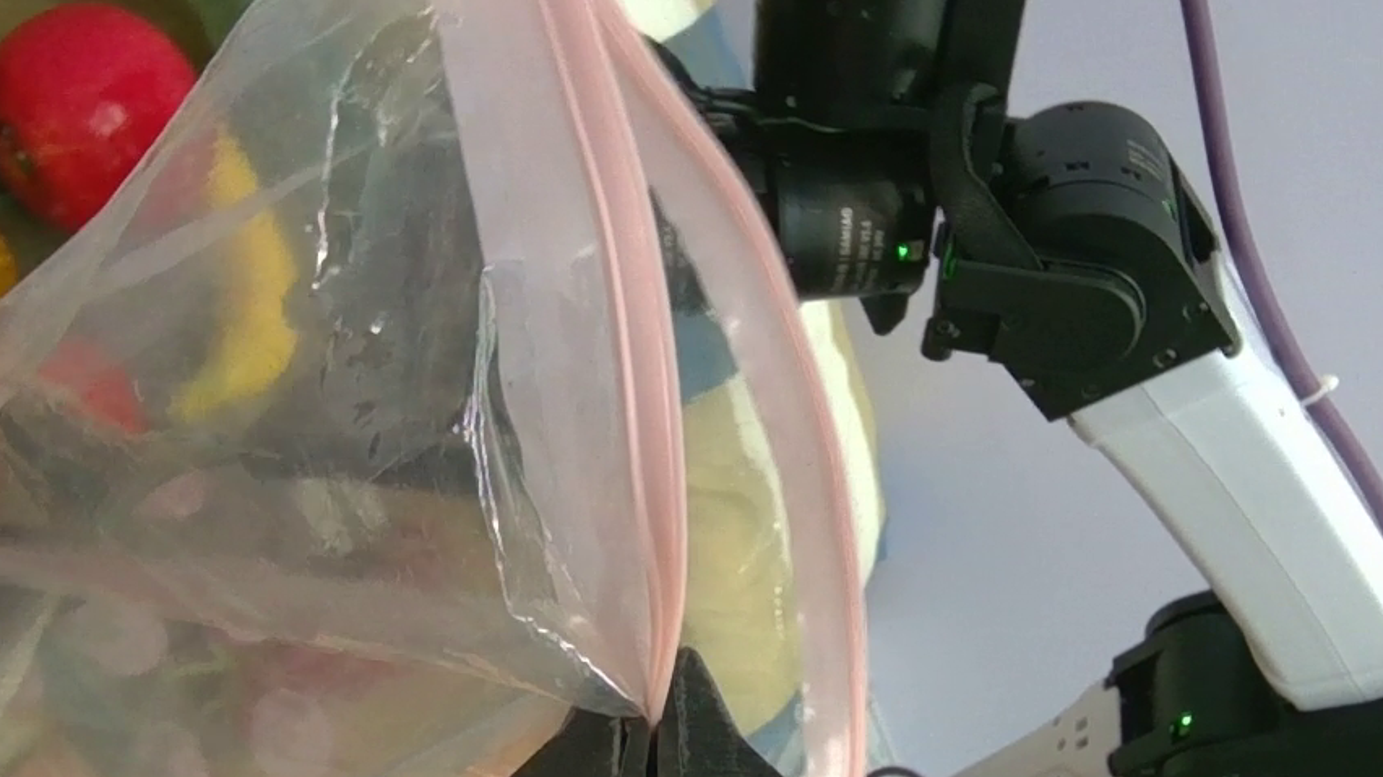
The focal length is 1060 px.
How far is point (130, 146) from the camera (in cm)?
37.5
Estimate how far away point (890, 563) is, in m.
0.85
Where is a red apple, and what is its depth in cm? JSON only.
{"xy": [85, 77], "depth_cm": 36.8}
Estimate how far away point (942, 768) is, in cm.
93.7
